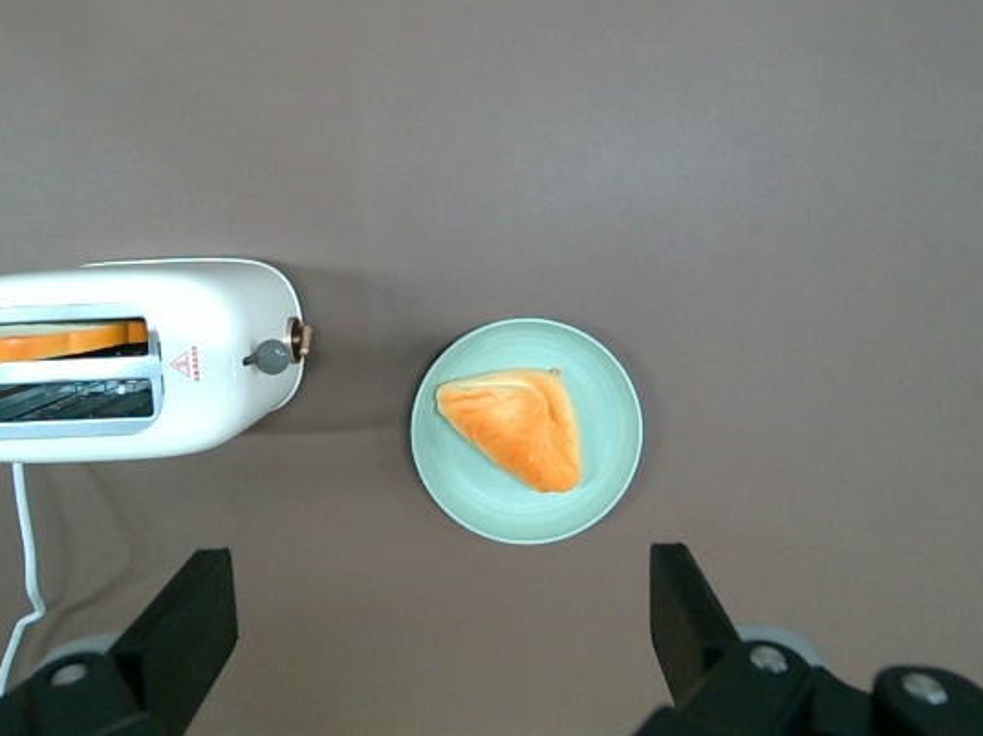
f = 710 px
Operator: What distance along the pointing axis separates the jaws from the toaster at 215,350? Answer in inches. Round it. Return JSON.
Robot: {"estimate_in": 12}
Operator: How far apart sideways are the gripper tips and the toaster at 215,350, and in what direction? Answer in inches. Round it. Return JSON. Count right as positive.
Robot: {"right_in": -7}
